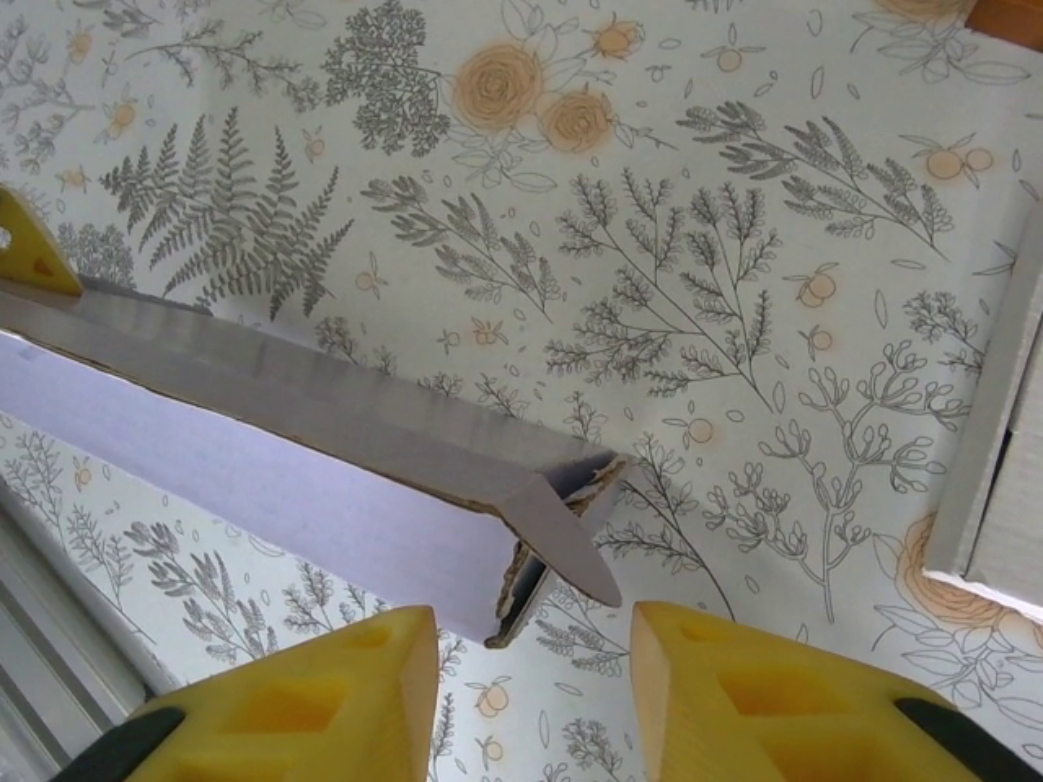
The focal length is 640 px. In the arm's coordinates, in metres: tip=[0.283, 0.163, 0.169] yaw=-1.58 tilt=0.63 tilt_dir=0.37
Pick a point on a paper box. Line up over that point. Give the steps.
Paper box: pixel (429, 497)
Going straight down, the gripper lands at: (635, 537)
Error right in the picture ≈ -0.020 m
Error up in the picture ≈ 0.020 m
Picture right, in the arm's axes = (cos(yaw), sin(yaw)) = (cos(-1.58), sin(-1.58)) = (-0.009, -1.000)
Picture up, in the arm's axes = (-sin(yaw), cos(yaw)) = (1.000, -0.009)
Move = error right · picture right + error up · picture up = -0.020 · (-0.009, -1.000) + 0.020 · (1.000, -0.009) = (0.020, 0.020) m
Goal = tip + move = (0.283, 0.163) + (0.020, 0.020) = (0.303, 0.183) m
Length of the move = √(0.020² + 0.020²) = 0.028 m
Lined up before the move (within 0.02 m)? 0.028 ≥ 0.02, so no
